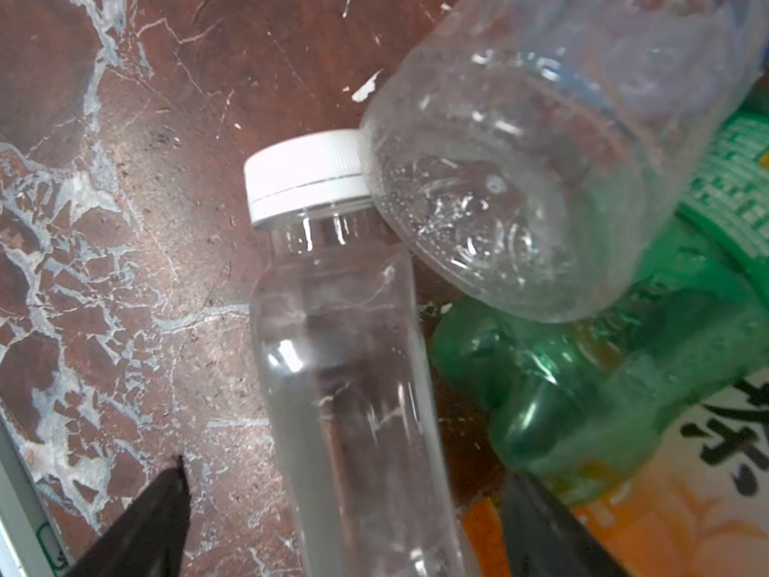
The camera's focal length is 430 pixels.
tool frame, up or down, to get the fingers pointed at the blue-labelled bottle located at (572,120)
Move the gripper up.

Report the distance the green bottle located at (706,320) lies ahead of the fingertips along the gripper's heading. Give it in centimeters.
1.8 centimeters along the approach axis.

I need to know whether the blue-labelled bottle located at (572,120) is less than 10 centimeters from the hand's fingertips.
yes

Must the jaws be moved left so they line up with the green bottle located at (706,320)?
no

